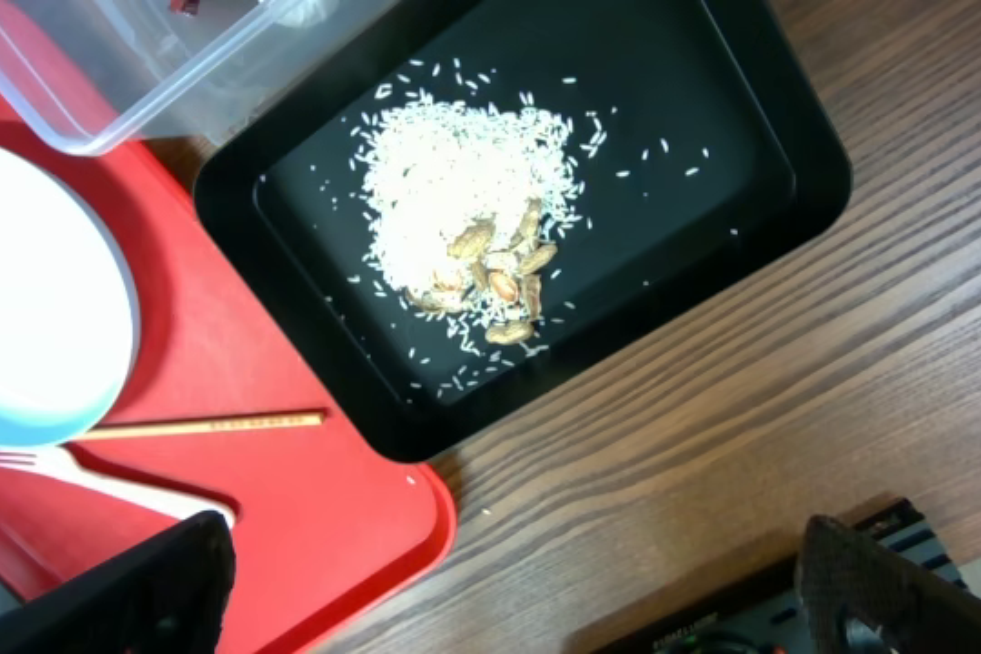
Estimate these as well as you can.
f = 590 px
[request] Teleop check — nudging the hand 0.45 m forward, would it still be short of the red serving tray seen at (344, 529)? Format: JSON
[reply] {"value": false}
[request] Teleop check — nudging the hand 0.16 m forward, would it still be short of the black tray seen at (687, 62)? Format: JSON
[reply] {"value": true}
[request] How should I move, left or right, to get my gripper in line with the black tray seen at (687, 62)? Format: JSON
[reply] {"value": "right"}
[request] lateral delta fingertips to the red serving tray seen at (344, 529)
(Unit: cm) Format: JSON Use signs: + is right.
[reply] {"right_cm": -11.1}
